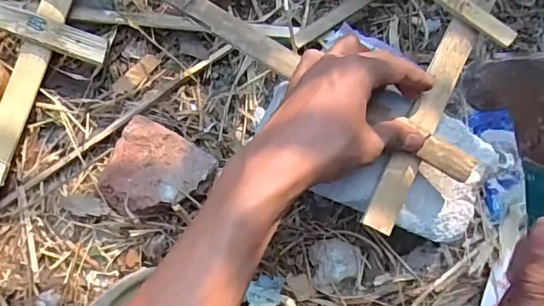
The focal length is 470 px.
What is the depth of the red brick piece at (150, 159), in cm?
40.8
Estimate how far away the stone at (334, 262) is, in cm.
42.7
